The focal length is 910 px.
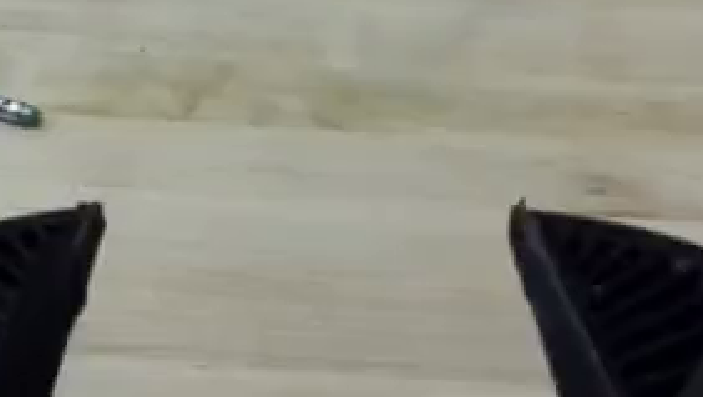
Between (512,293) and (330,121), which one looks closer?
(512,293)

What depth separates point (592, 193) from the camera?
0.466m

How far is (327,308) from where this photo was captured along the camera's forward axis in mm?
423

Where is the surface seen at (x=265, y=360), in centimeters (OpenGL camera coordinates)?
(-3.9, -7.2, -40.7)

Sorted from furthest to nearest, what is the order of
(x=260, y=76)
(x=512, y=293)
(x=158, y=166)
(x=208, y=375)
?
(x=260, y=76), (x=158, y=166), (x=512, y=293), (x=208, y=375)

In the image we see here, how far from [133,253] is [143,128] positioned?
0.253 feet

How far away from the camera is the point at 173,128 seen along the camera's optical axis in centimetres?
47.9

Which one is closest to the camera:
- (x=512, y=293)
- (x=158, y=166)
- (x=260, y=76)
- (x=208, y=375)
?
(x=208, y=375)

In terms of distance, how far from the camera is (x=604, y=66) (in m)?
0.518

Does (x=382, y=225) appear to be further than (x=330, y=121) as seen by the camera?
No

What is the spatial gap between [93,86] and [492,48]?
0.226 metres

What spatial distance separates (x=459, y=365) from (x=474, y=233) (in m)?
0.070

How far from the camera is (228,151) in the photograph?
18.58 inches

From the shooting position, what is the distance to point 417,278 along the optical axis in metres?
0.434

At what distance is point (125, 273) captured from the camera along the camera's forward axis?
16.87 inches

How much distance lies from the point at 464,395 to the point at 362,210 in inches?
4.09

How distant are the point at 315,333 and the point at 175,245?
3.20 inches

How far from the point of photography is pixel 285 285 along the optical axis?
42.9 cm

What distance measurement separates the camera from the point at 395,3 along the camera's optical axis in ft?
1.773

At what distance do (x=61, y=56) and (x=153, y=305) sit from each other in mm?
173

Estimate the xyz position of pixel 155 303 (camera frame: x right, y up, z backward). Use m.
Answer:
(-0.091, -0.048, -0.421)

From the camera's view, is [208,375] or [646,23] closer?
[208,375]

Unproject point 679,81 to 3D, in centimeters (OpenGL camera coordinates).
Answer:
(18.0, 6.5, -51.2)
